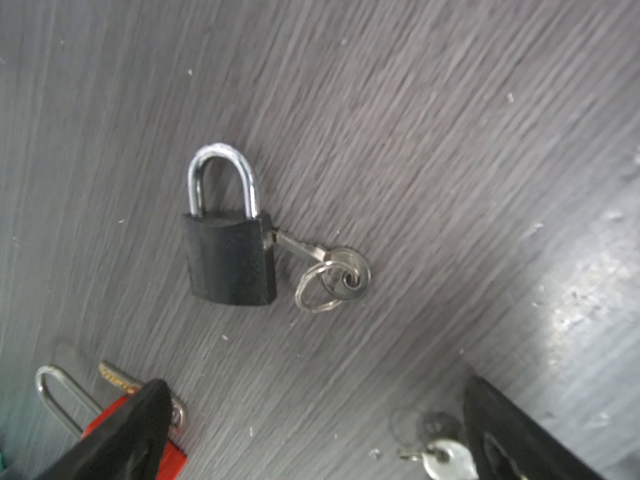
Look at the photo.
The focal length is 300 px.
Q1. If a marble started at the shackle near (220,149) and rolled straight toward the right edge of the photo, would it cross the photo's centre line?
A1. yes

Q2. I want a half-size crop that excludes the shackle near (220,149). Which half do I discard, right or left?
A2. left

Q3. Treating the picture as a map oriented with south at the top, which is further south: the shackle near (220,149) or the black padlock near (232,266)?
A3. the shackle

